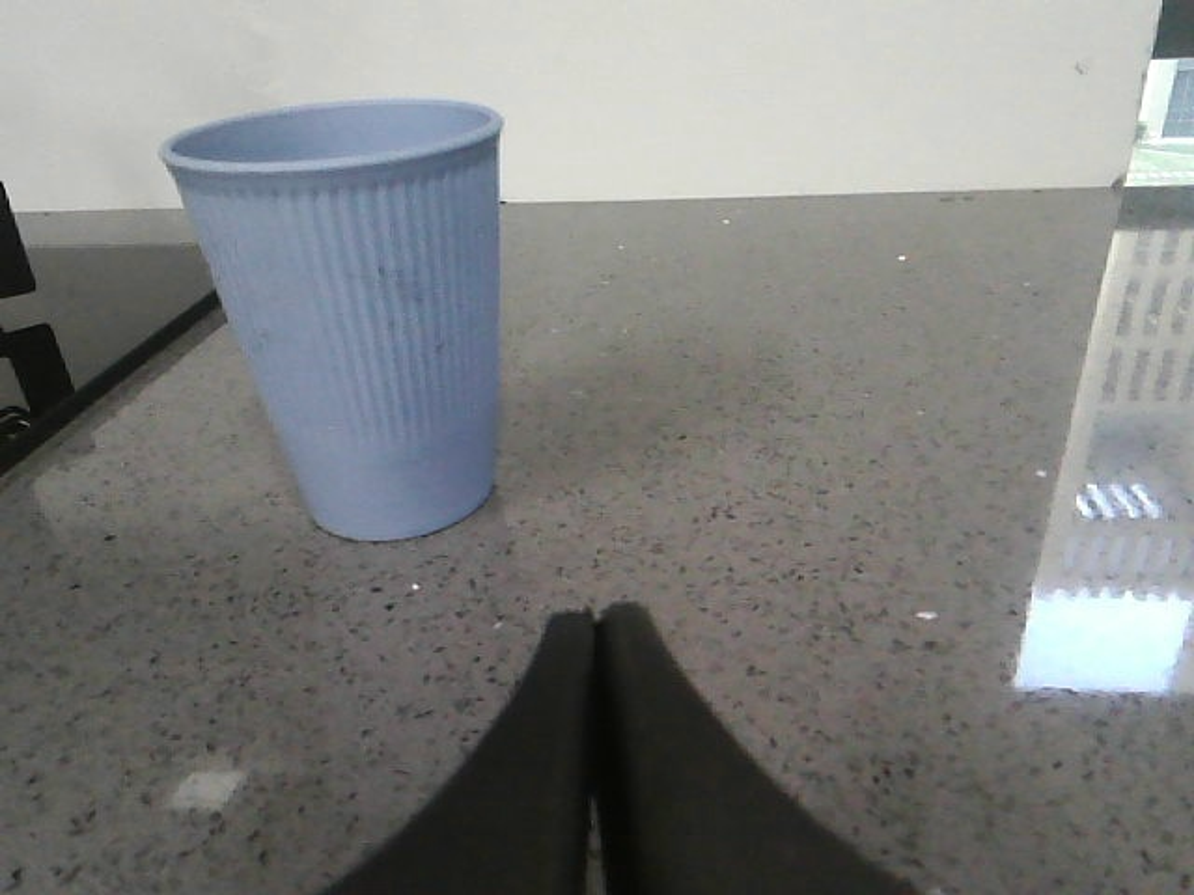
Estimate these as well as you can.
How long is the light blue ribbed cup at x=357, y=317 (cm)? Round it. Spell it out.
Twelve centimetres.
From the camera, how far is the light blue ribbed cup at x=357, y=317 (cm)? Round it. Spell it out.
Twenty-one centimetres.
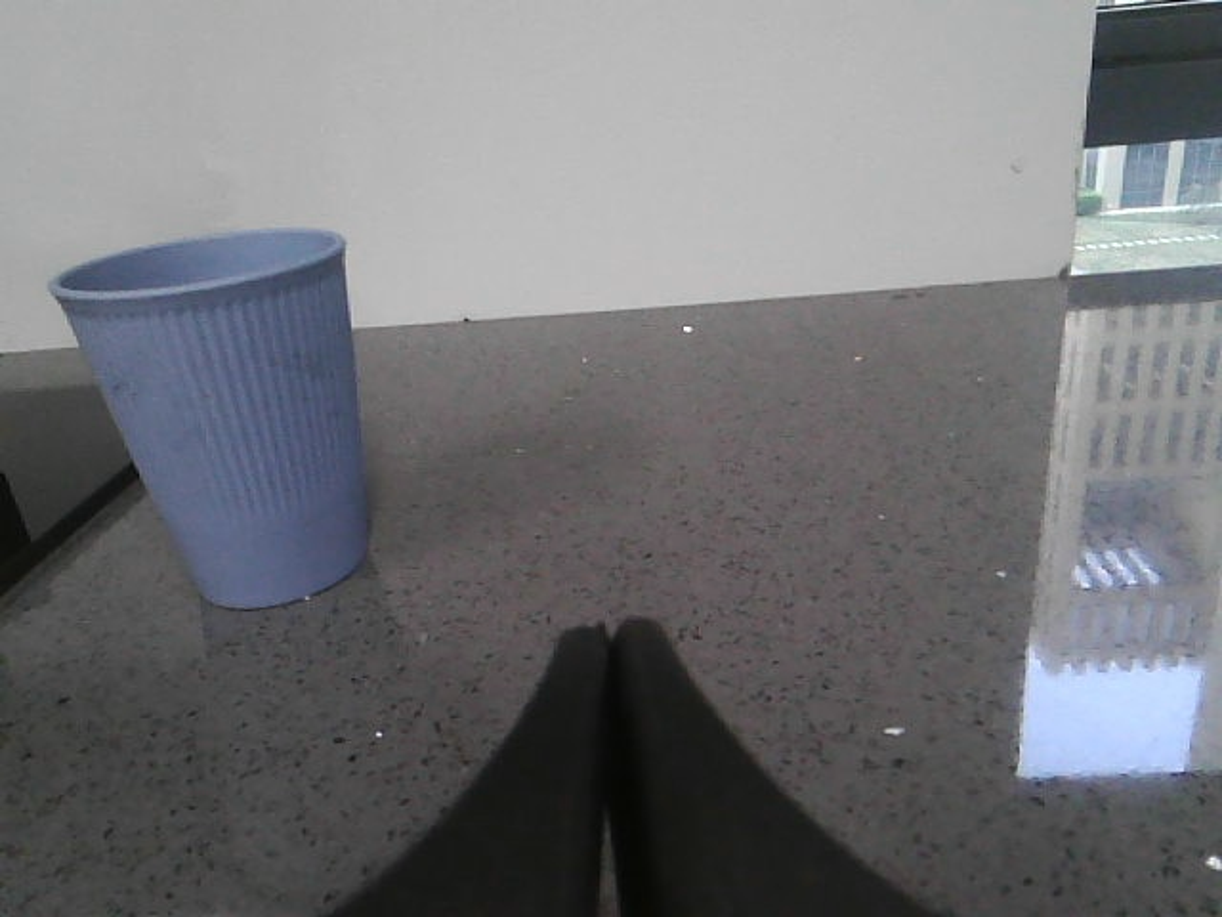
From the camera, how far is the gray speckled counter at x=802, y=537 (cm)? Round it. Spell it out.
Thirty-one centimetres.
